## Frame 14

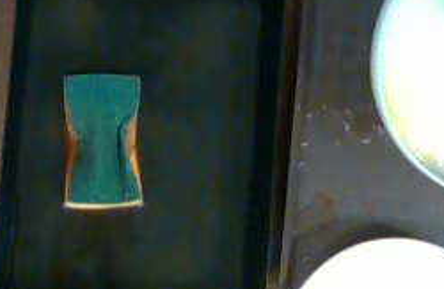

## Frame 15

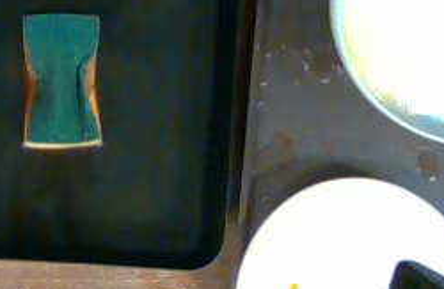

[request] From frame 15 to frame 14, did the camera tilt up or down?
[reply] Up.
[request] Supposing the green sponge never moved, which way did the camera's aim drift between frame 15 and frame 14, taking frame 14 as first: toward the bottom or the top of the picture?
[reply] The bottom.
